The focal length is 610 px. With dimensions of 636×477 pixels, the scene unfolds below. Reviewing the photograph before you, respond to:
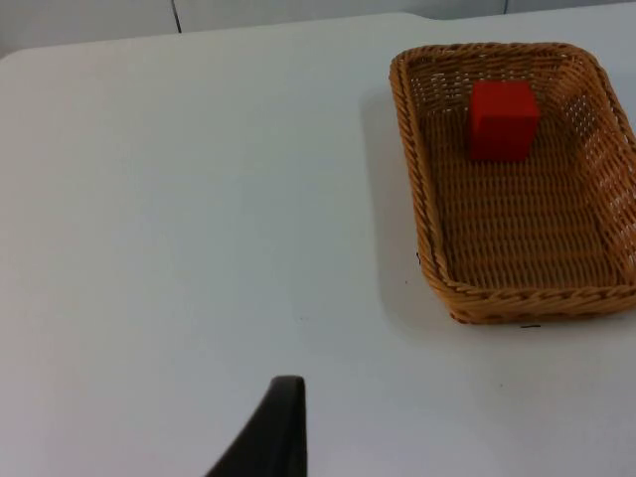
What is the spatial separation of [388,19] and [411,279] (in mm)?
390

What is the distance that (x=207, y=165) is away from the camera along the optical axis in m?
0.58

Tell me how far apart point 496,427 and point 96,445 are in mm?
265

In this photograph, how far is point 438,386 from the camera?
428 millimetres

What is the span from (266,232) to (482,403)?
0.22m

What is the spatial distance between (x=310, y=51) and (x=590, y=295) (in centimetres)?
43.7

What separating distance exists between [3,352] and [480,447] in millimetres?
348

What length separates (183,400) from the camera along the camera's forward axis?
0.43 m

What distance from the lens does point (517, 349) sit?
1.456 ft

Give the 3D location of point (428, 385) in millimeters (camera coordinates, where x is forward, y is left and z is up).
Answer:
(428, -75, -95)

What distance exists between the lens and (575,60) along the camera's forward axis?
0.57 m

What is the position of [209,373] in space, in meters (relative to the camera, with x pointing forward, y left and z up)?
(0.440, 0.081, -0.089)

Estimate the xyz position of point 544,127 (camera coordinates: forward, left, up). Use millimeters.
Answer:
(576, -208, 114)

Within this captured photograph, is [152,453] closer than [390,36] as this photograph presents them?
Yes

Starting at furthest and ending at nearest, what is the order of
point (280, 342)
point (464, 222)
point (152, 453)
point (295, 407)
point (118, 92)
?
1. point (118, 92)
2. point (464, 222)
3. point (280, 342)
4. point (152, 453)
5. point (295, 407)

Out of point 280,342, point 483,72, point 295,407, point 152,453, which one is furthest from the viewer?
point 483,72

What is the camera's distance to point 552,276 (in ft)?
1.52

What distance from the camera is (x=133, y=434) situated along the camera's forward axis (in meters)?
0.41

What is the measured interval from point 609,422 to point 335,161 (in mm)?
316

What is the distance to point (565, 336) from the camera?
0.45 metres

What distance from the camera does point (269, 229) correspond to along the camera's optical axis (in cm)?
52.6

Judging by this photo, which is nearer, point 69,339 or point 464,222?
point 69,339

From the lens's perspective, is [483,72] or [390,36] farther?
[390,36]
